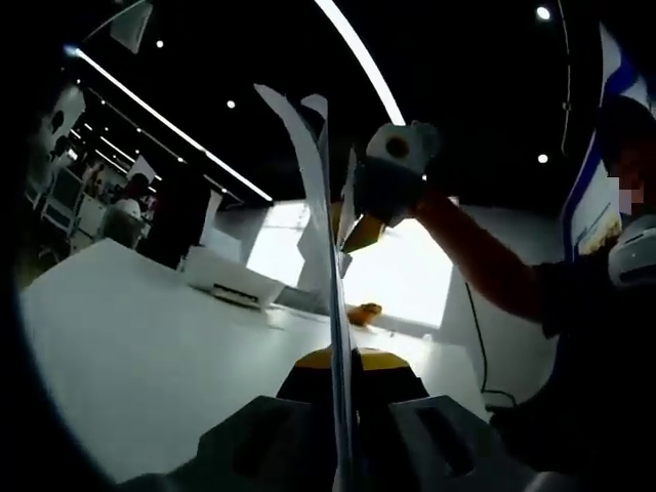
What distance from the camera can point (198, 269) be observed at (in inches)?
25.03

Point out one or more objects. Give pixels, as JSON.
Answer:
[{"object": "white table", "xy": [133, 349]}]

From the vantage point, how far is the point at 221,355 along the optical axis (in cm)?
23.8

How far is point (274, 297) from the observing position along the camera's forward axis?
94.5cm

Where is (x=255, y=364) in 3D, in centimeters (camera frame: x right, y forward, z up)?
(-13.1, 26.1, -17.1)

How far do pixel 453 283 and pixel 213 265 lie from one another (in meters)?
2.44

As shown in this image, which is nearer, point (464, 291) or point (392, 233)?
point (464, 291)

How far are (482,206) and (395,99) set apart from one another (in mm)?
1863

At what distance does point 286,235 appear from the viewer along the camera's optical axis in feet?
13.72

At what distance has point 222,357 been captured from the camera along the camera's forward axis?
23.2cm

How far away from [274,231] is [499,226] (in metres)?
4.12

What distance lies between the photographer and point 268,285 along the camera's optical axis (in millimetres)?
901

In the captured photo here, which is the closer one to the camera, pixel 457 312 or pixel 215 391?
pixel 215 391

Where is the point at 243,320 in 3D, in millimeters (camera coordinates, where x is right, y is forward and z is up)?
(-272, 506, -197)

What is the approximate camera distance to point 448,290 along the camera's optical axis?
233.1 cm

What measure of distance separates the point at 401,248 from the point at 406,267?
28.6cm

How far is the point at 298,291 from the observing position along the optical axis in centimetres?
201.6

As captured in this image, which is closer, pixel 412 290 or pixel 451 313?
pixel 451 313
